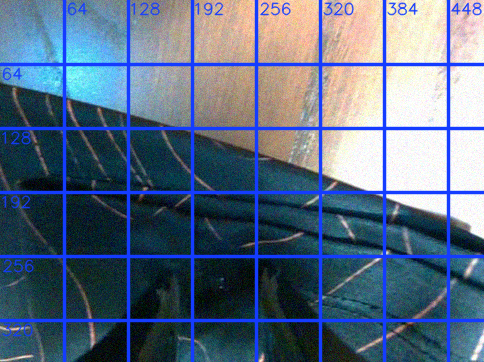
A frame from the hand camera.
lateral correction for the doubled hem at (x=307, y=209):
right
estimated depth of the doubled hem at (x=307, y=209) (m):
0.09
